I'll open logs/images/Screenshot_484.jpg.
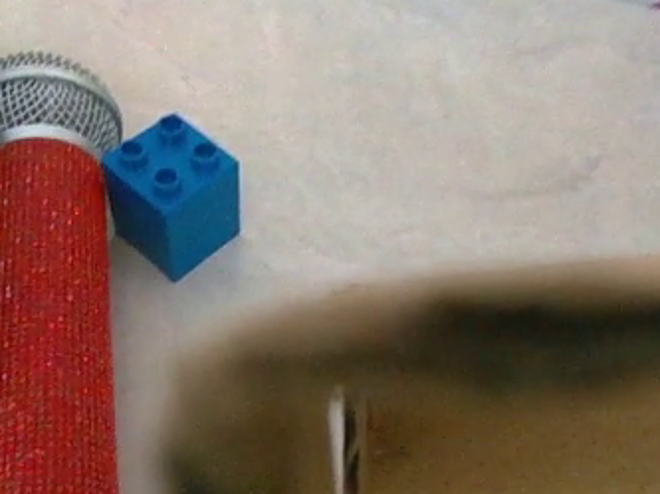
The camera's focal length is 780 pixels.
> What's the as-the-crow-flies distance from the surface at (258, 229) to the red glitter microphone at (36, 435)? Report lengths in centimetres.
11.6
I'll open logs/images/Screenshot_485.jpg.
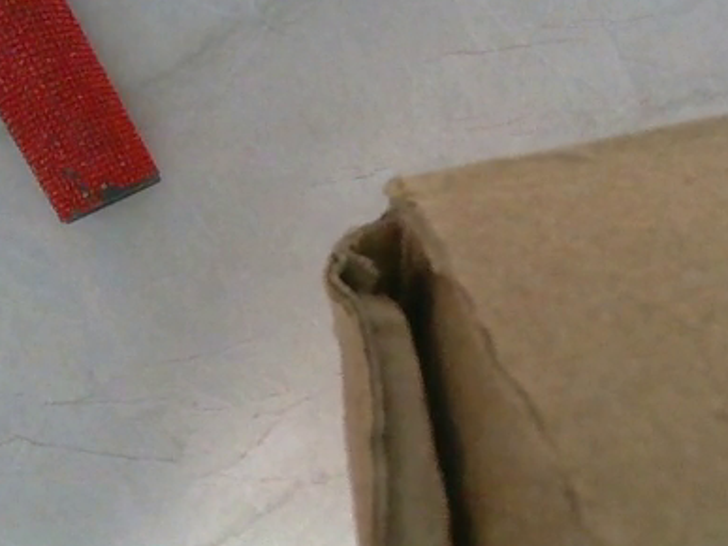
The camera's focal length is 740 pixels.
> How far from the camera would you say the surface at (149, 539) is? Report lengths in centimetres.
31.2
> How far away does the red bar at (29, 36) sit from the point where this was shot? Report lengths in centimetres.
25.5
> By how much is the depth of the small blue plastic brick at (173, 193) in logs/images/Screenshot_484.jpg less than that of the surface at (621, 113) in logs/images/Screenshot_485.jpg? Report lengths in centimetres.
9.0
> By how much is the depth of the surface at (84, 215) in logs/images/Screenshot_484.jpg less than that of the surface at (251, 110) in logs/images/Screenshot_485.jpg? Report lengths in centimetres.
6.6
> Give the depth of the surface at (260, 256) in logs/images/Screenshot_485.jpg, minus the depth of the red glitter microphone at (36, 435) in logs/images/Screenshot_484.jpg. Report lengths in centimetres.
11.6
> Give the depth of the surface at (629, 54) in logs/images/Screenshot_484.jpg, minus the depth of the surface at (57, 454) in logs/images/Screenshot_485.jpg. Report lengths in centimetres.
6.3
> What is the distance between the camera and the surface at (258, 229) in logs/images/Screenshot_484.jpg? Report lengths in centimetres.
28.6
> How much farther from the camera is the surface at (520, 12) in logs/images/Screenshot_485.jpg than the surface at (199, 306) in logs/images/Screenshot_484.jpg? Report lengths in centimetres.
5.5
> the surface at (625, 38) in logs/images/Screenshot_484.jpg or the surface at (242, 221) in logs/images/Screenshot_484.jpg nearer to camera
surface at (242, 221) in logs/images/Screenshot_484.jpg
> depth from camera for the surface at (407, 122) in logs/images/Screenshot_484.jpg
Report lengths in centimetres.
32.6
